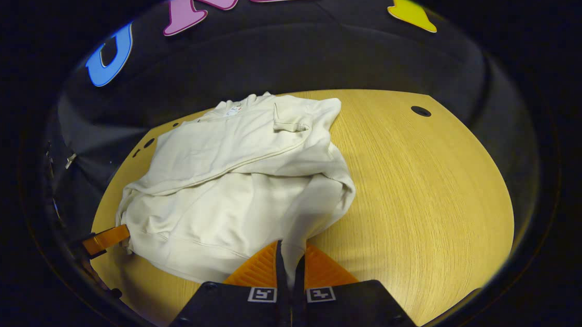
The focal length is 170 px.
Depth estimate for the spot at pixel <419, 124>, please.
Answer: Close to 280 mm.
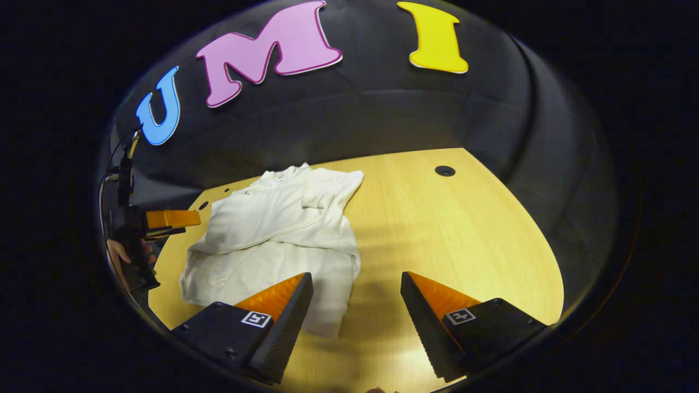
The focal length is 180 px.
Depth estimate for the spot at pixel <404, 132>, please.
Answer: Close to 455 mm.
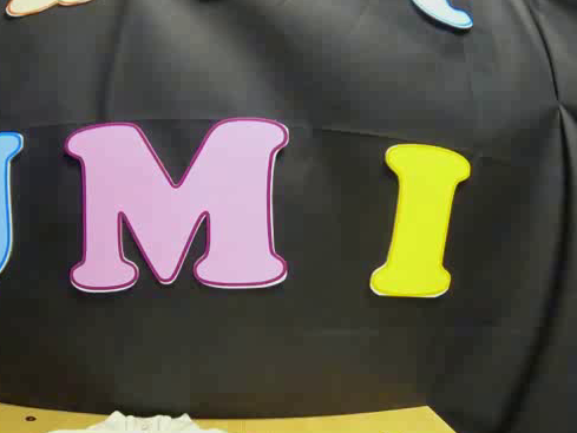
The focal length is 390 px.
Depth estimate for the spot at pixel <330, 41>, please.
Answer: Close to 619 mm.
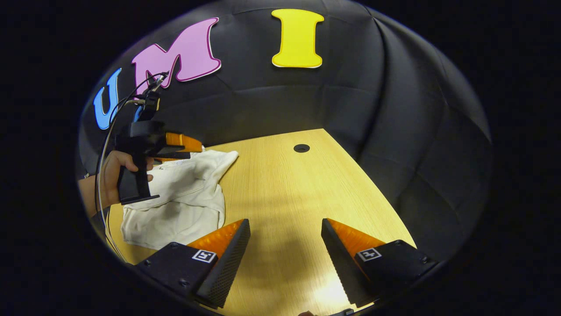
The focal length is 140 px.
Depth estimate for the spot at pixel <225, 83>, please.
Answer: Close to 356 mm.
